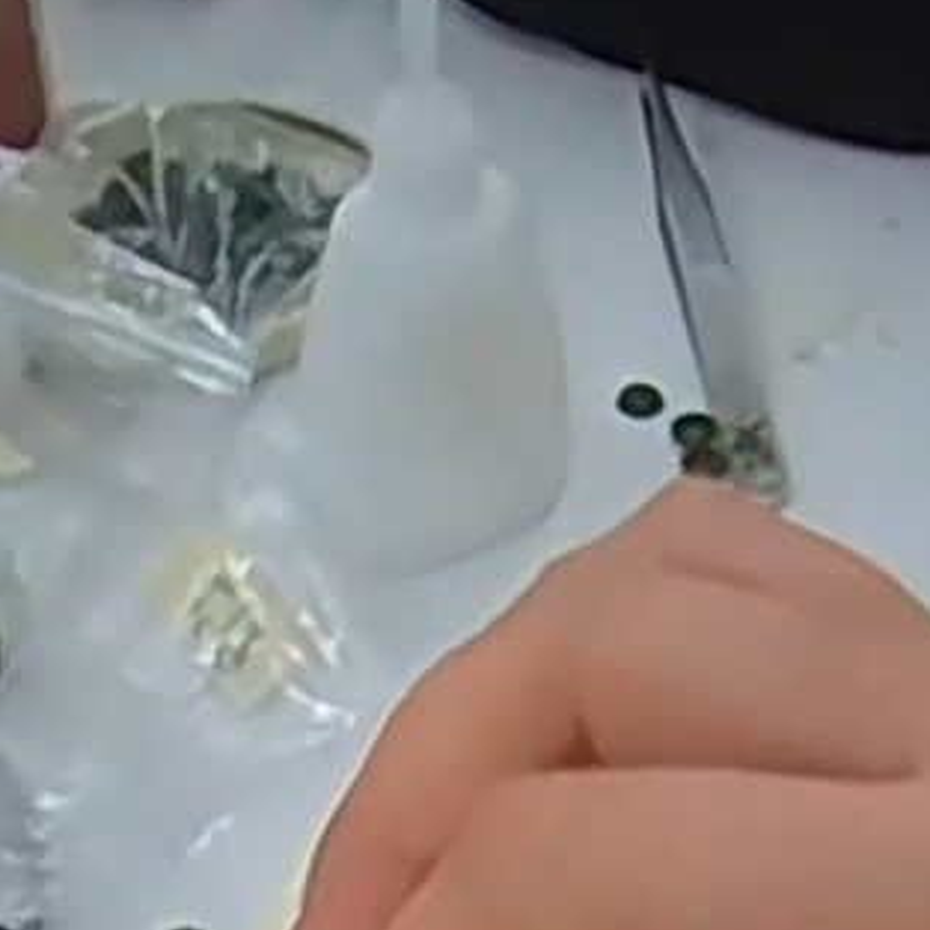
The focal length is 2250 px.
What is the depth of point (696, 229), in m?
0.440
